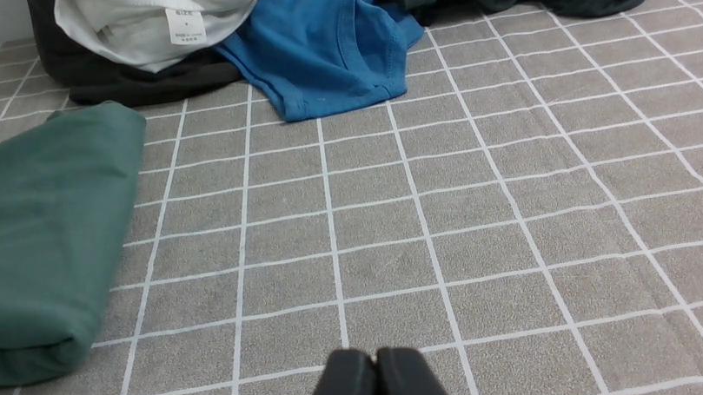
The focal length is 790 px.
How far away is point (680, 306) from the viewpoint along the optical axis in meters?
0.343

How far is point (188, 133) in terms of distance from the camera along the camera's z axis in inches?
21.90

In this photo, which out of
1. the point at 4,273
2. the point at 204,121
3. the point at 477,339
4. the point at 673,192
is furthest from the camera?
the point at 204,121

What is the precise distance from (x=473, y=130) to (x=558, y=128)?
52 millimetres

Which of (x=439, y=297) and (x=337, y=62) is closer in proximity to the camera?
(x=439, y=297)

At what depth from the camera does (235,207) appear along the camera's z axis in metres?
0.462

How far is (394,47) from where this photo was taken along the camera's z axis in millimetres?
586

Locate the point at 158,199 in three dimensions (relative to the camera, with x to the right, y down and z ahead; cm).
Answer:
(-11.8, 0.1, 48.4)

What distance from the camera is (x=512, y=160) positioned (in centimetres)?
46.3

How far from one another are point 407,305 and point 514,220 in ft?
0.283

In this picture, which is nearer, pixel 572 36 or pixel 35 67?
pixel 572 36

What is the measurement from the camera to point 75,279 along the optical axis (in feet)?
1.243

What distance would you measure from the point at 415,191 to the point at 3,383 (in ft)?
0.759

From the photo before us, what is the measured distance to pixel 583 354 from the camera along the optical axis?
1.055 feet

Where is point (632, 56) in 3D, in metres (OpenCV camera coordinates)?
(0.198, -0.099, 0.558)

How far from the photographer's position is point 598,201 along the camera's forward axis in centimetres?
41.6

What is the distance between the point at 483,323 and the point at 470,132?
18.3 cm

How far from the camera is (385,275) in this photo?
38.1 cm

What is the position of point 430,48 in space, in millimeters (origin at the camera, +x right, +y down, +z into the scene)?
(62, -118, 621)

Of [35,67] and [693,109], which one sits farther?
[35,67]

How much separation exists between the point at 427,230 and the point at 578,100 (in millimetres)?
169

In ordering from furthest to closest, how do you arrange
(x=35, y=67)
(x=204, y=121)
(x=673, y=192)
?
(x=35, y=67)
(x=204, y=121)
(x=673, y=192)

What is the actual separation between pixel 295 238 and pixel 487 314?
0.122m
